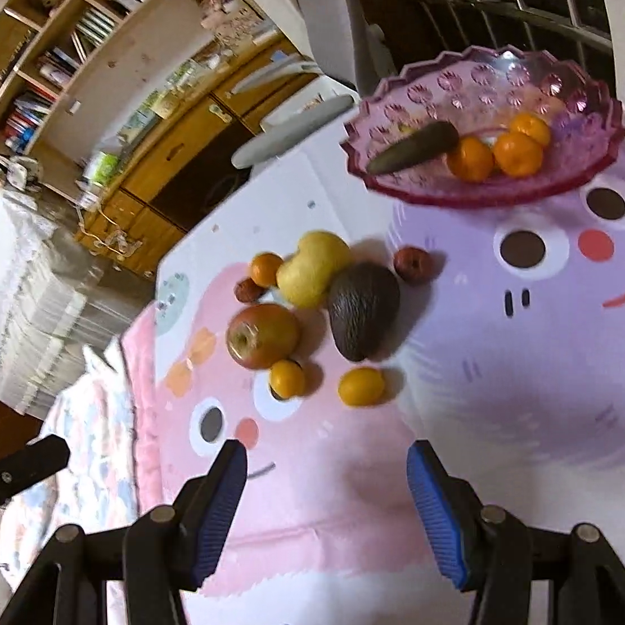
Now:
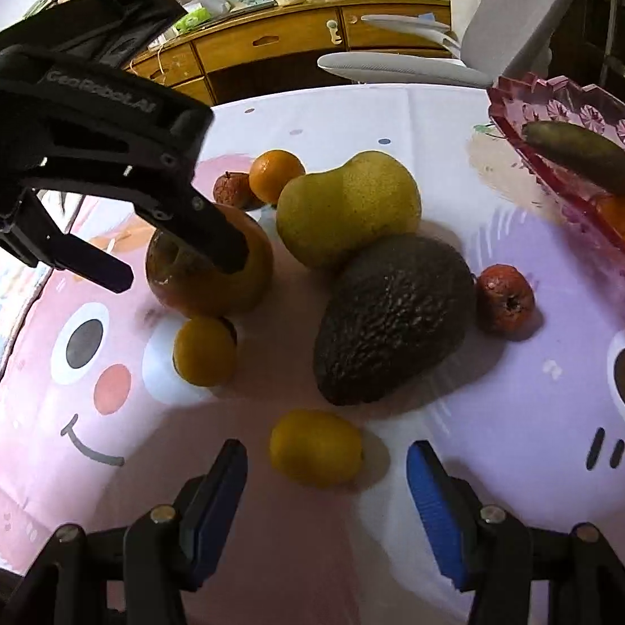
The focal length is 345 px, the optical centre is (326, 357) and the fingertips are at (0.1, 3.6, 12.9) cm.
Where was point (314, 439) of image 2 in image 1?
[358, 385]
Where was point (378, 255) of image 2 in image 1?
[335, 288]
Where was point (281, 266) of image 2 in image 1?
[300, 315]
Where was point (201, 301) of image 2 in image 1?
[272, 356]
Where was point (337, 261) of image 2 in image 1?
[323, 297]
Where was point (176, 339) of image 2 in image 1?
[269, 383]
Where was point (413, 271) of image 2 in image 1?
[352, 286]
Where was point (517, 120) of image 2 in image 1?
[363, 162]
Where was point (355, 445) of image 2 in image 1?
[375, 373]
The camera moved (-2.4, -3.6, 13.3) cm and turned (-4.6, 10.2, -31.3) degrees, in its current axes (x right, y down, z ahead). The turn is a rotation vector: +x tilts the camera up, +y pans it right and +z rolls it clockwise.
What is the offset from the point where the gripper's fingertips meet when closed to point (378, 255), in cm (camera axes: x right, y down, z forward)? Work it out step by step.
Match in image 1: (335, 288)
Lens distortion: small
With the camera's turn undone = (335, 288) rotated by (4.6, -10.2, 31.3) degrees = (319, 258)
Shift in x = 319 − 378 = -59 px
Pixels from centre = 319 − 326 = -7 px
Depth = (focal length × move right − pixels from centre × move ahead) / shift = (345 × (-2.4) − (-7) × 13.3) / (-59) = (-828 − (-93.1)) / (-59) = -734.9 / (-59) = 12.5 cm
Right of the camera ≈ 2.0 cm
Down from the camera ≈ -3.8 cm
From the fingertips = (right, down, depth) − fingertips = (2.0, -3.8, 12.5) − (0.1, 3.6, 12.9) = (1.9, -7.4, -0.4) cm
Would the fingertips close on that exact spot? no
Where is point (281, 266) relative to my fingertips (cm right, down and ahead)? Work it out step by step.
Match in image 1: (300, 315)
Lens distortion: small
With the camera's turn undone = (300, 315) rotated by (4.6, -10.2, 31.3) degrees = (274, 262)
Shift in x = 274 − 281 = -7 px, too small to triangulate
Estimated depth ≈ 20.1 cm
Right of the camera ≈ -2.7 cm
Down from the camera ≈ -5.5 cm
From the fingertips = (right, down, depth) − fingertips = (-2.7, -5.5, 20.1) − (0.1, 3.6, 12.9) = (-2.8, -9.1, 7.2) cm
Would the fingertips close on that exact spot? no
